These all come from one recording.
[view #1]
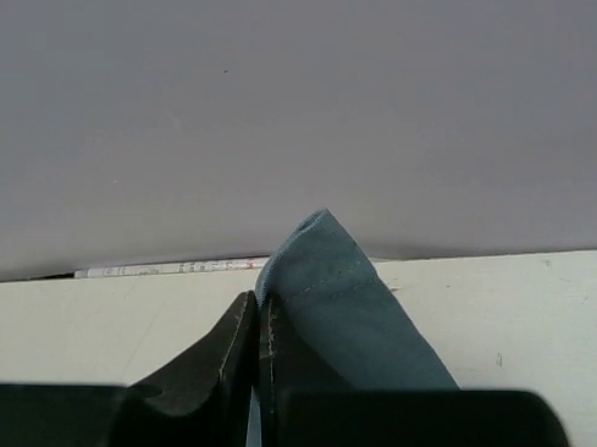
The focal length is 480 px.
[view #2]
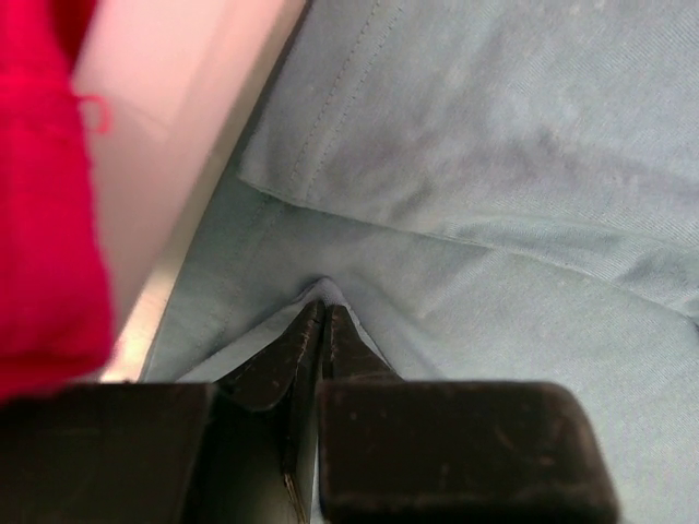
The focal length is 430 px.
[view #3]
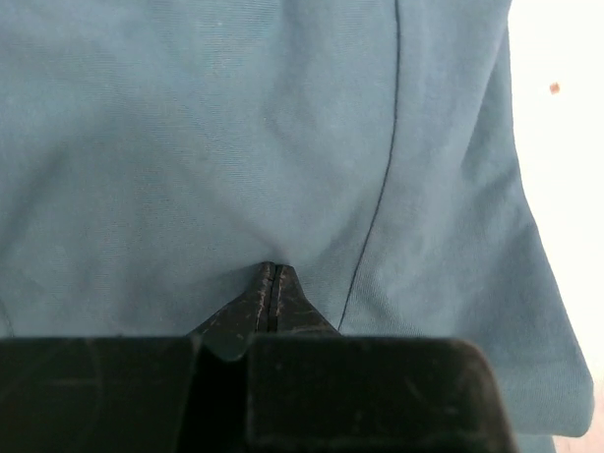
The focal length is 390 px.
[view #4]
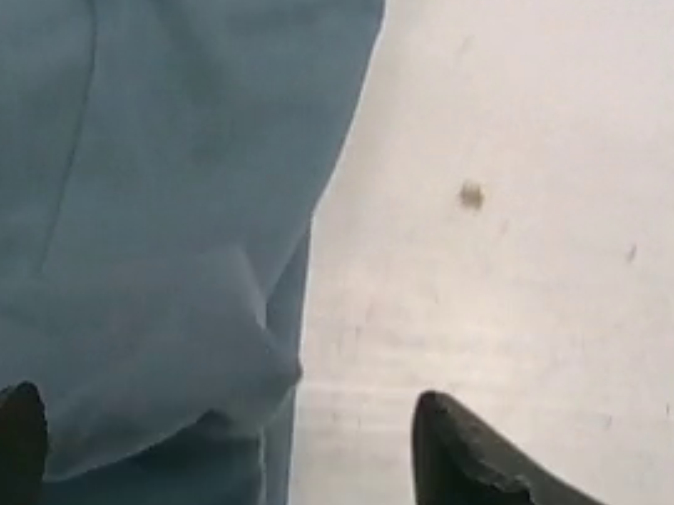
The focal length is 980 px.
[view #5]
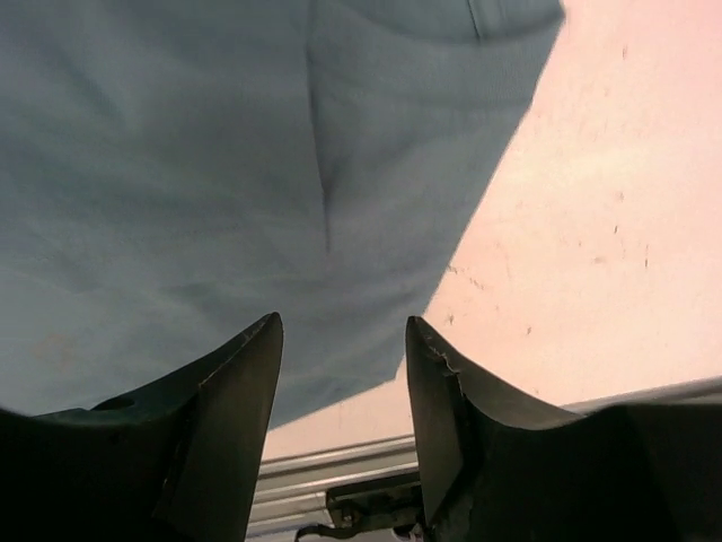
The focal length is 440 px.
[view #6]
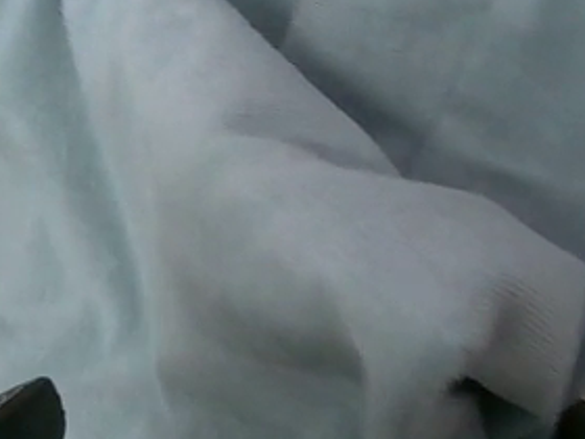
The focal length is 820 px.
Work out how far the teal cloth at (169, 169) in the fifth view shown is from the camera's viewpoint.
About 17.2 cm.
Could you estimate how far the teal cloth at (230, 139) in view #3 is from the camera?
Somewhere near 12.9 cm.
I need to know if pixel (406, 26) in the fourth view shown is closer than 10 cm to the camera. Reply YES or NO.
NO
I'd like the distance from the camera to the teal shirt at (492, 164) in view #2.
The depth is 13.1 cm.
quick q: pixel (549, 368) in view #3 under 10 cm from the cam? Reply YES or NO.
NO
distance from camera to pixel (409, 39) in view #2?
That's 12.4 cm.
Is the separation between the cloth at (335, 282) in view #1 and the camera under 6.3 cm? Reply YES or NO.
NO
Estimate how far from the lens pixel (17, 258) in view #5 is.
Maybe 18.6 cm.
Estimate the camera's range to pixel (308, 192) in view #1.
29.6 cm, roughly.
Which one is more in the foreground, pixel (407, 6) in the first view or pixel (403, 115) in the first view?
Pixel (407, 6) in the first view is nearer.
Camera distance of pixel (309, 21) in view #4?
Approximately 23.7 cm.
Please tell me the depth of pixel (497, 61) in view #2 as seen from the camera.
Depth: 12.3 cm.
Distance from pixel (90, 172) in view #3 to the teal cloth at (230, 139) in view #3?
4.7 cm
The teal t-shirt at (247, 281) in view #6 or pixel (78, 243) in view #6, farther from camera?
pixel (78, 243) in view #6
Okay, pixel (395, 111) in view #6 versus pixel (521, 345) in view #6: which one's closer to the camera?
Pixel (521, 345) in view #6 is in front.
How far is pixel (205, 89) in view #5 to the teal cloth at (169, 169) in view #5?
I'd say 3.5 cm.
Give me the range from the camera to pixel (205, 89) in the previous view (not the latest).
Roughly 15.6 cm from the viewpoint.
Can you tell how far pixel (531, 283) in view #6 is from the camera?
Around 10.2 cm.
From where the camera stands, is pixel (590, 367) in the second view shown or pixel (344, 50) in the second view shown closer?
Pixel (344, 50) in the second view shown.
